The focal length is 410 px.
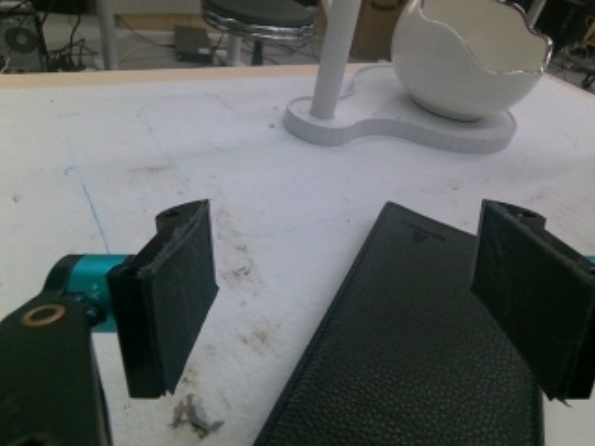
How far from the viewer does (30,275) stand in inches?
7.17

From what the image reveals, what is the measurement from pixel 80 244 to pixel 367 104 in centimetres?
26.3

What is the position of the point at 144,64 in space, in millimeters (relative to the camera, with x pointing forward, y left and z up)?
(1929, 727, 755)

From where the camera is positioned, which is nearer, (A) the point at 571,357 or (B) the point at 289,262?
(A) the point at 571,357

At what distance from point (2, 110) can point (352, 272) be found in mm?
264

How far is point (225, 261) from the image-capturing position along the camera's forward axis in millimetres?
209

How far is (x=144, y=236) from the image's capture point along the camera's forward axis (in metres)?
0.21

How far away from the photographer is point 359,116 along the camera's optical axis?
1.120 feet

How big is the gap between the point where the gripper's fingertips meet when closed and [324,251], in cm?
11.3

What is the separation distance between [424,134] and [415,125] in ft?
0.04

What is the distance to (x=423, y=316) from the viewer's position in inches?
7.08

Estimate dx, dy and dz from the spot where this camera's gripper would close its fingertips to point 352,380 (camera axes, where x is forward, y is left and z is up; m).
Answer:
(0.038, -0.008, -0.052)

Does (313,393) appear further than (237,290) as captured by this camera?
No

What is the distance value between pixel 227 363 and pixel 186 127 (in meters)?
0.20

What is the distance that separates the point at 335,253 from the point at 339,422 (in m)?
0.10

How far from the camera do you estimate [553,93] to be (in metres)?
0.55

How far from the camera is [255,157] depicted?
0.948ft

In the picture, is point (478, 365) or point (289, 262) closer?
point (478, 365)

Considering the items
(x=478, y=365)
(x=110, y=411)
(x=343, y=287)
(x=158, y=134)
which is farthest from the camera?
(x=158, y=134)

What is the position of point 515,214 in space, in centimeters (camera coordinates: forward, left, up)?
(9.5, -5.3, 0.2)

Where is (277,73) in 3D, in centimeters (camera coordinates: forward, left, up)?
(41.8, 2.0, 15.5)

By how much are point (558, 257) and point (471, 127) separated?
0.32 m

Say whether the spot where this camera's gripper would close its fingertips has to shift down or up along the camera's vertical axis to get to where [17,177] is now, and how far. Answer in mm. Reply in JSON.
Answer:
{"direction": "up", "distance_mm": 33}

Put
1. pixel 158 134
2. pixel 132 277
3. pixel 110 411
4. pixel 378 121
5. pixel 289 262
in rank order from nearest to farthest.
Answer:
1. pixel 132 277
2. pixel 110 411
3. pixel 289 262
4. pixel 158 134
5. pixel 378 121

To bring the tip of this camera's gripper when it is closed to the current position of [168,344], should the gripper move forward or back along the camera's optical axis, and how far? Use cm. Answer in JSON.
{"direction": "back", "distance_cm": 3.4}

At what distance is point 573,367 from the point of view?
0.239 ft

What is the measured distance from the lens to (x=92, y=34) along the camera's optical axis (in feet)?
6.33
